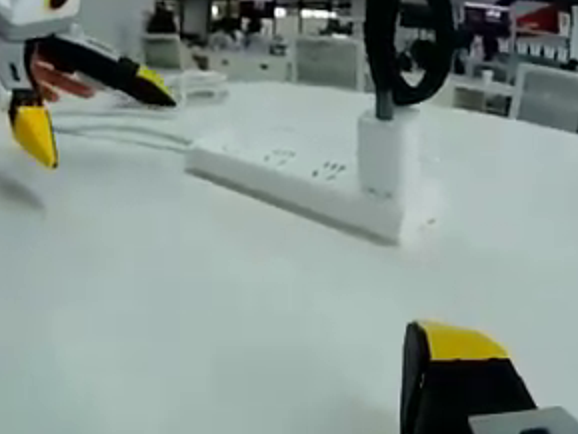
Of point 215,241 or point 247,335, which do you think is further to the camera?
point 215,241

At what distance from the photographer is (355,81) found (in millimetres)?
2419

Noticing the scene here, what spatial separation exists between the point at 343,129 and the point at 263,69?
244.0 cm

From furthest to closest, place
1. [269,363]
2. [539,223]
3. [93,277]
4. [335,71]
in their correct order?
[335,71], [539,223], [93,277], [269,363]

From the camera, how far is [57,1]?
0.278m

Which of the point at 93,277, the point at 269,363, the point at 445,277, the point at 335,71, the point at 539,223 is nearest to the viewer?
the point at 269,363

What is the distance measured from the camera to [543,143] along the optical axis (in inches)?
27.46

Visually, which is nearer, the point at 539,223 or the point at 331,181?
the point at 331,181

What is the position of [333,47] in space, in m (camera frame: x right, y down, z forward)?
(0.298, -0.996, 2.402)

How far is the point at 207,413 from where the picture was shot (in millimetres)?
140

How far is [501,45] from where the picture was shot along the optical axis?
4746 mm

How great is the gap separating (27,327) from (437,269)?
230mm

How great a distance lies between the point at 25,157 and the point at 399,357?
388 millimetres

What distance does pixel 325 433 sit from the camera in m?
0.139

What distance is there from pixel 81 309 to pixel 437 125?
2.356 ft

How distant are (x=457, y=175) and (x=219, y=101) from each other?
48.9cm

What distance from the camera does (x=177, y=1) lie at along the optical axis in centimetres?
497.0

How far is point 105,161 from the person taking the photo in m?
0.386

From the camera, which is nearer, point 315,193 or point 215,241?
point 215,241

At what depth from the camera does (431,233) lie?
1.005 ft

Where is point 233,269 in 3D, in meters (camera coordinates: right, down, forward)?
(-0.031, 0.029, 0.236)

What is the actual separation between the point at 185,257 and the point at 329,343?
0.102 meters

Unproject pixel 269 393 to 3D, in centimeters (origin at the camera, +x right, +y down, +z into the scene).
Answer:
(-0.4, 6.8, 15.4)
